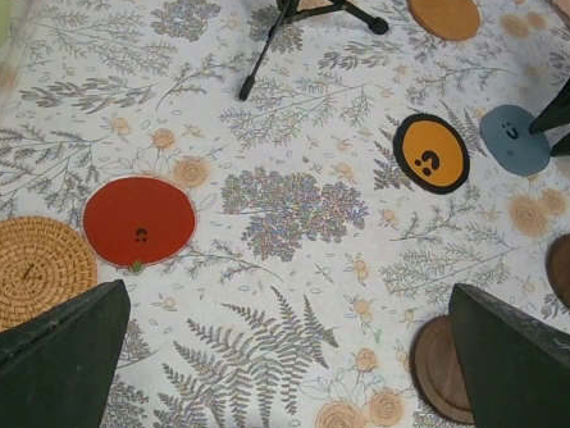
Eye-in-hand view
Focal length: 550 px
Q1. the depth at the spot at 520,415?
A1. 10.2 cm.

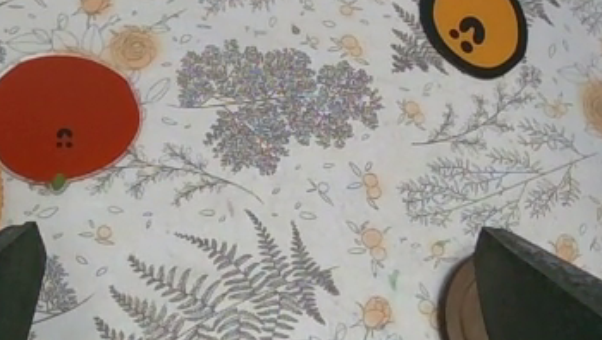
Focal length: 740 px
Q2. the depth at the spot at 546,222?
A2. 48.6 cm.

